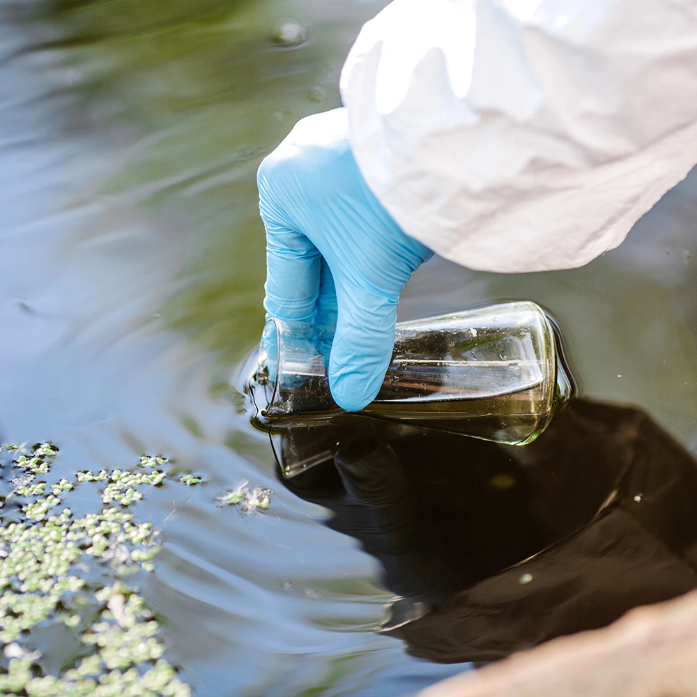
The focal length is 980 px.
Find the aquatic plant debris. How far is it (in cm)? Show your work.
Position in the image: (246, 498)
Endpoints: (215, 498), (270, 498)
Size in pixels = 270 - 215 = 55 px
Physical size ≈ 2.4 cm
Depth = focal length · physical size / size in pixels = 980 · 2.4 / 55 = 42.8 cm
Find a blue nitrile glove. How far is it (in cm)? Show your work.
Position in the image: (334, 253)
Endpoints: (301, 121), (370, 399)
Size in pixels = √((370 - 301)² + (399 - 121)²) = 286 px
Physical size ≈ 12.1 cm
Depth = focal length · physical size / size in pixels = 980 · 12.1 / 286 = 41.5 cm
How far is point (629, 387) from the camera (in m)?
0.454
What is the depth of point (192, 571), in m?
0.399
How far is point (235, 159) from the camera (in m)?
0.547
